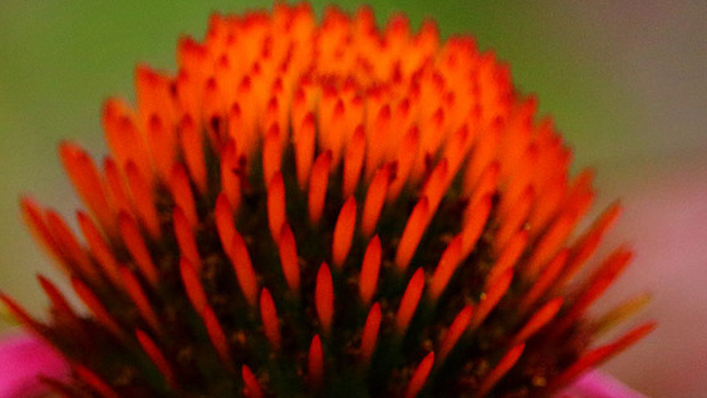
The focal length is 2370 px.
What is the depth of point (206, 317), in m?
0.128
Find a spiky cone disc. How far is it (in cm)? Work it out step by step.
Position in the image: (327, 256)
Edge pixels: (3, 299), (626, 250)
Size in the image = √((626 − 3)² + (299 − 250)²) = 625 px
Actual size ≈ 3.5 cm
Depth = focal length × actual size ÷ size in the image = 2370 × 3.5 ÷ 625 = 13.3 cm
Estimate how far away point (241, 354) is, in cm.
13.0
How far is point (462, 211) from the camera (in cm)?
13.9
